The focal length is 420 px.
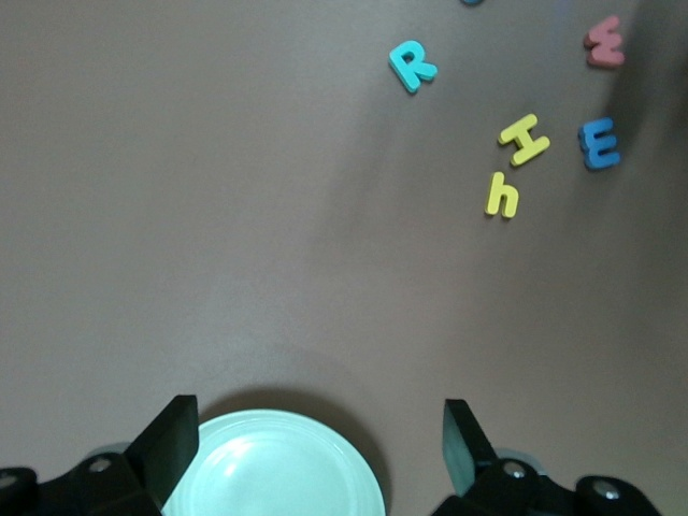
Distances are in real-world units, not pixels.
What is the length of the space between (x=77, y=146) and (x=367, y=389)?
0.312 metres

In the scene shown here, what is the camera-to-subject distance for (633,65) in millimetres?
331

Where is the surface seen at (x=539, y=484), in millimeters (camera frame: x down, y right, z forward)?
(54, 47, 100)

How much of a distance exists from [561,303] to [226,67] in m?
0.337

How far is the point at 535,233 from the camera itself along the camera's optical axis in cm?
34.4

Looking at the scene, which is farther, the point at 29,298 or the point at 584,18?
the point at 29,298

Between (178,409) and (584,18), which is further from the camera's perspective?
(584,18)

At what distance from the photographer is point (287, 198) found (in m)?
0.341

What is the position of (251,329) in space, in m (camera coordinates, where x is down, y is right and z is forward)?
(0.056, -0.081, 0.351)

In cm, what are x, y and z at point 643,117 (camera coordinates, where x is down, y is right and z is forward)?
(-11.8, 24.0, 33.5)

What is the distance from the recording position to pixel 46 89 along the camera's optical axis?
0.333 meters

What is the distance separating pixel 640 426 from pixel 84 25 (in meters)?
0.569

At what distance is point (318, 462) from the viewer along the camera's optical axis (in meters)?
0.356

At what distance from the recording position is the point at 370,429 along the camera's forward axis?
1.178ft

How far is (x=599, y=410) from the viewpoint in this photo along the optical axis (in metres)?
0.357

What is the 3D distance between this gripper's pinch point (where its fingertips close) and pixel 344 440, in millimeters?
185

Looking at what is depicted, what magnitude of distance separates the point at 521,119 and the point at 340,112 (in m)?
0.144

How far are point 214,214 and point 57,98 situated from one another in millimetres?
156

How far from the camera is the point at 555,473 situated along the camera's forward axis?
0.363 metres

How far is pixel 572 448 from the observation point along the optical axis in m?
0.361

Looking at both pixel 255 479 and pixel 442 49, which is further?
pixel 255 479

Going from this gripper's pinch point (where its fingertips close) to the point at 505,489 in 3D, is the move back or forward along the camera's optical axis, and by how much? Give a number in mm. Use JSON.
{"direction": "back", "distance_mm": 67}

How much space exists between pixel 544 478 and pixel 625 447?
0.338 m

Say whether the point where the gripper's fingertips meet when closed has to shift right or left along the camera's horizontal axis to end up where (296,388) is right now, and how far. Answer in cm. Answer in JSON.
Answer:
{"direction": "left", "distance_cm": 3.3}

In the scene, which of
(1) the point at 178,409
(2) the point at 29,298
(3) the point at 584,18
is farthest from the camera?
(2) the point at 29,298

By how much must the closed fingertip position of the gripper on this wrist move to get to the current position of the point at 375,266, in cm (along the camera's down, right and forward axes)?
(-5.9, 3.4, 18.2)

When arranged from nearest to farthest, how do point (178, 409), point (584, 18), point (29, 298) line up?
point (178, 409) < point (584, 18) < point (29, 298)
